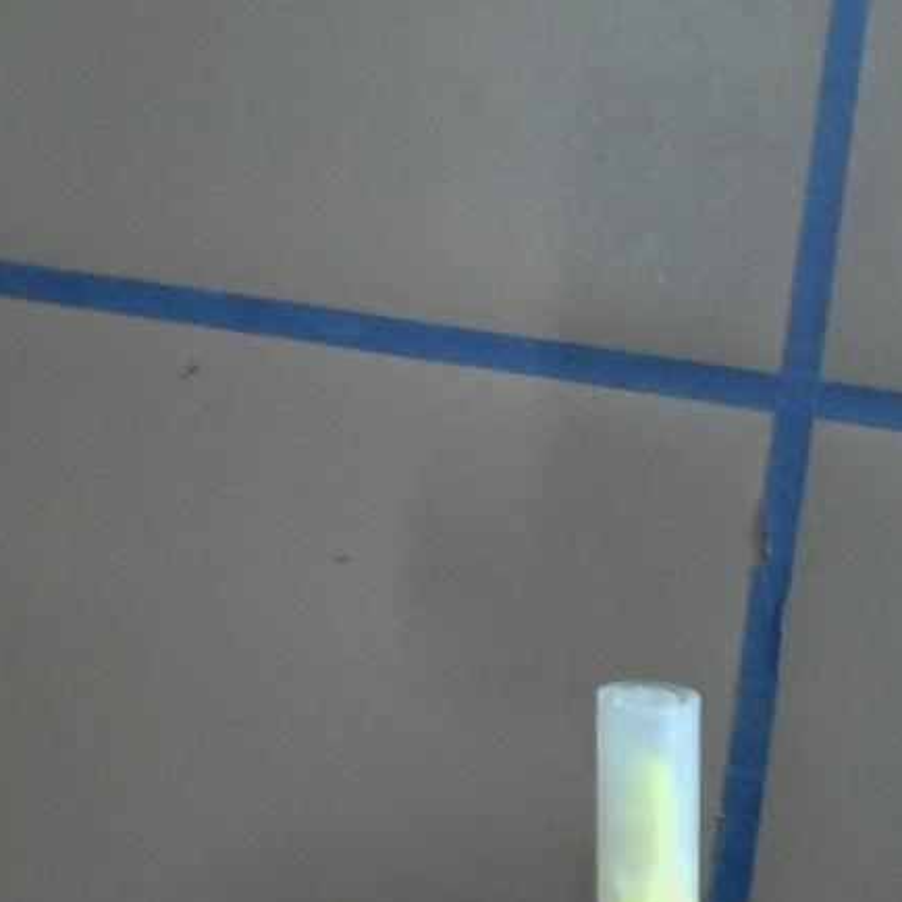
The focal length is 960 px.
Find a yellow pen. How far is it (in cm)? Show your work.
Pixel: (647, 853)
Endpoints: (597, 839), (699, 839)
Apparent size = 699 - 597 = 102 px
Real size: about 1.5 cm
Distance = focal length * real size / apparent size = 960 * 1.5 / 102 = 14.1 cm
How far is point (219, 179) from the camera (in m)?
0.261
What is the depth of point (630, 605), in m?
0.245
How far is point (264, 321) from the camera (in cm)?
25.7
